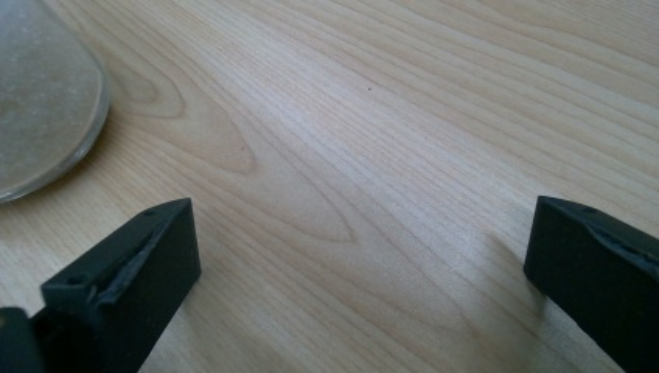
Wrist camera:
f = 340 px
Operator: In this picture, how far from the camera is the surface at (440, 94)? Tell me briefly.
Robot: 5.4 inches.
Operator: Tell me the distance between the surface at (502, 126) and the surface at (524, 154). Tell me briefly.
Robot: Close to 0.5 inches.
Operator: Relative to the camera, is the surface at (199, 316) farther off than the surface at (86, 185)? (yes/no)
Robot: No
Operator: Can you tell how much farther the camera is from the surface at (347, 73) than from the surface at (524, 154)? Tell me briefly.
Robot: About 0.9 inches.
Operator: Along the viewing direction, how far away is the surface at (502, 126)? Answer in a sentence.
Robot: That's 5.1 inches.
